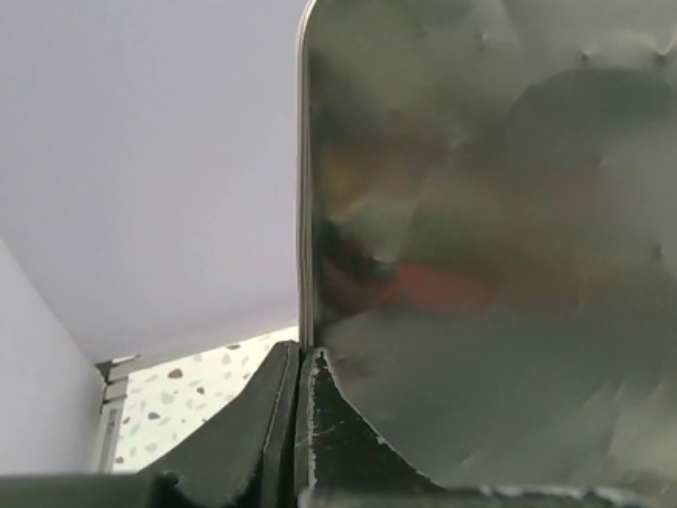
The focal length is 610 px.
Is the point at <208, 245> or is the point at <454, 177> the farther one from the camera? -> point at <208, 245>
Is the point at <642, 302> nearer the camera than the point at <273, 237>, or is it the reverse? -> point at <642, 302>
How far would I have to move to get from the point at <208, 245> to the point at <273, 237> in a straight line? [inches] -> 2.9
How far does the point at <504, 47> lie from the point of view of this shot? [inches] -> 5.7
Which is closer: the point at <194, 44>, the point at <440, 126>? -> point at <440, 126>
Distance between the point at <440, 126> and the point at <504, 47> please
[inches] -> 1.0
Roughly how far is the point at <642, 302> from the point at <454, 177> in the actual scene? [inches] -> 3.1
